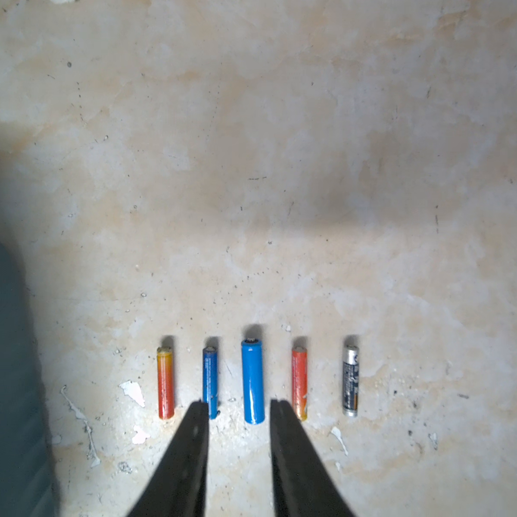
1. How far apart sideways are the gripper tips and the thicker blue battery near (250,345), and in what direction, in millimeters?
right 15mm
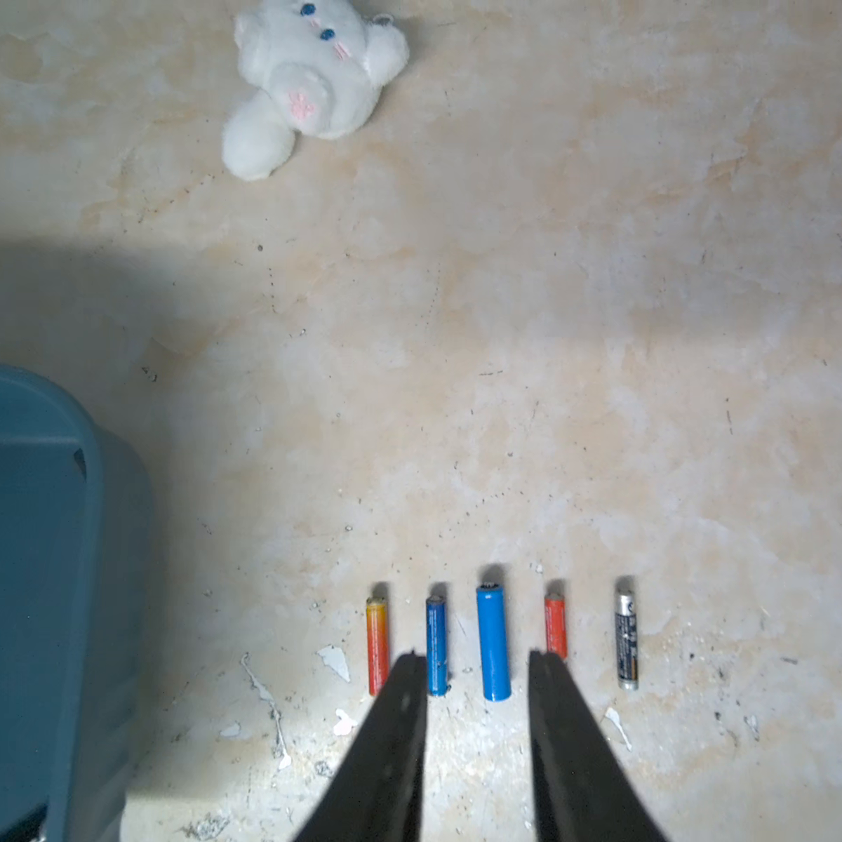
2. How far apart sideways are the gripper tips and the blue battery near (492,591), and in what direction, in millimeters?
right 17mm
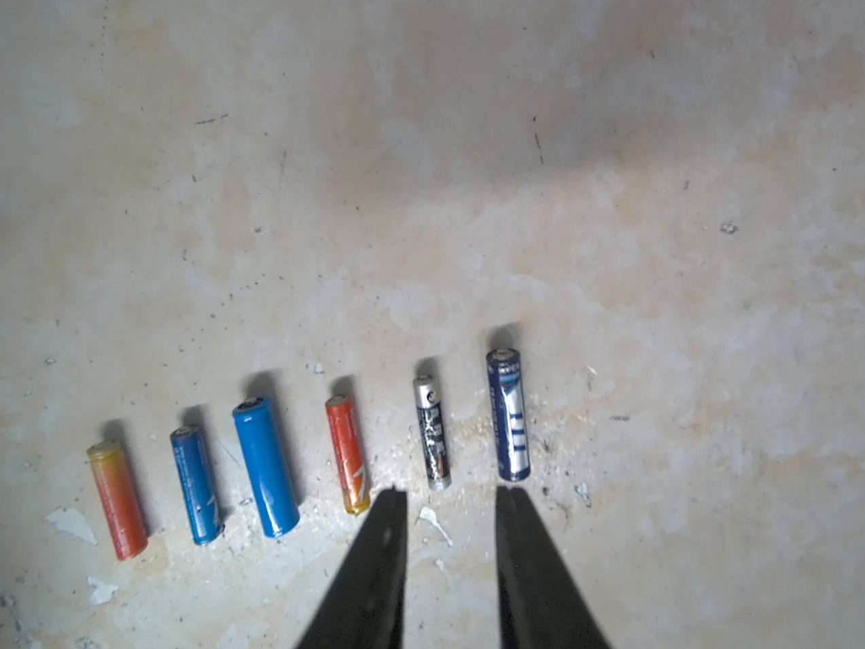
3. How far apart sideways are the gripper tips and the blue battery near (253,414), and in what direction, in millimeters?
left 68mm
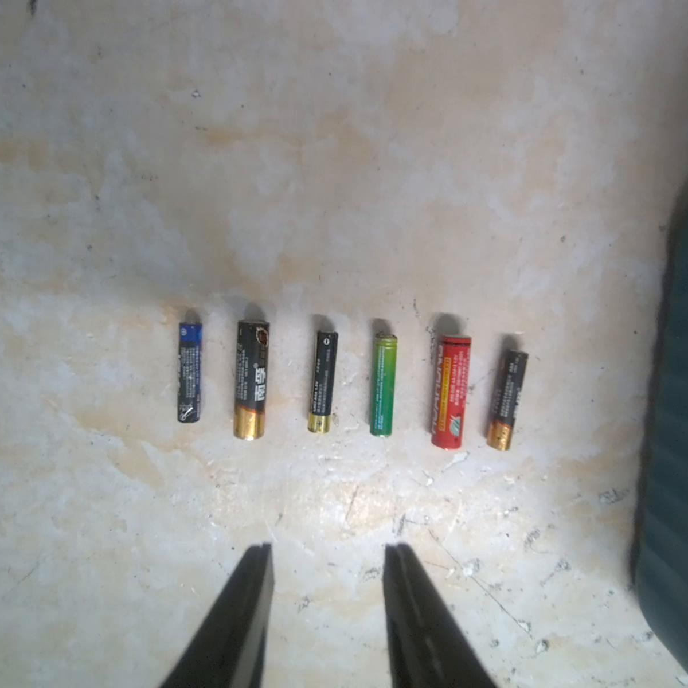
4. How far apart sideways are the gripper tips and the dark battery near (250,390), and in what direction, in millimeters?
left 38mm
